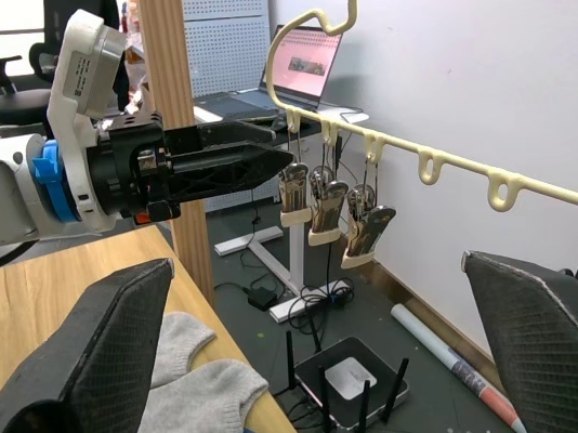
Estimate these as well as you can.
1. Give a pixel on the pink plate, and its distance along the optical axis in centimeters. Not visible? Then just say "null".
null
2. Depth of the spot at (x=217, y=154) from the viewer?
Approx. 23.8 centimetres.
3. Compare the depth of the spot at (x=39, y=351) and the spot at (x=300, y=384); which is closer to the camera?
The spot at (x=39, y=351).
4. Give a pixel on the router, and its distance along the optical axis in centimeters. Not visible? Then just say "null".
(x=355, y=382), 102.4 centimetres
